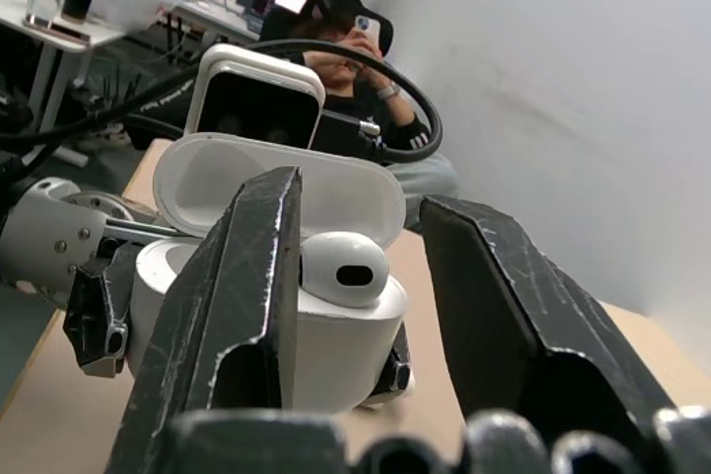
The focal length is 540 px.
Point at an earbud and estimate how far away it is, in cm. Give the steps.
Position in the image: (346, 270)
Edge pixels: (343, 305), (346, 232)
Apparent size = sqrt((346 - 343)**2 + (305 - 232)**2) = 73 px
True size ~ 1.8 cm
Distance = focal length * true size / apparent size = 540 * 1.8 / 73 = 13.3 cm
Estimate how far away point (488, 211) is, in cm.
7.8
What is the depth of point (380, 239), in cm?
15.0
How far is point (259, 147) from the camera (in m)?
0.153
